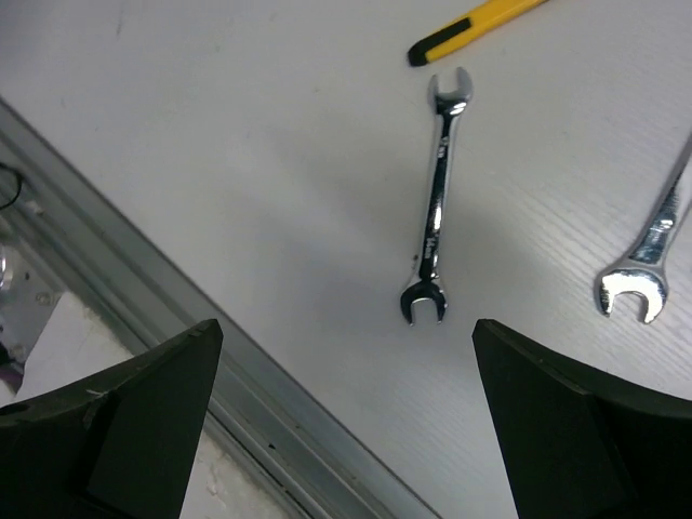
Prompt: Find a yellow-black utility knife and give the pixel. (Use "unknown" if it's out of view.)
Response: <476, 28>

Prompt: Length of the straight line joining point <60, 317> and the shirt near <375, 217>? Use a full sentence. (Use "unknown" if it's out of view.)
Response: unknown

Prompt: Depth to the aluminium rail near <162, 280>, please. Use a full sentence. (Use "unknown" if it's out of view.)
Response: From the viewpoint of this photo, the aluminium rail near <162, 280> is 0.340 m away.

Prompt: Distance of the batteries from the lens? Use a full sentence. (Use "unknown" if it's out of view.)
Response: unknown

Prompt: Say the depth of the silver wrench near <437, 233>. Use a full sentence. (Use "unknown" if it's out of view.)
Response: The photo places the silver wrench near <437, 233> at a depth of 0.253 m.

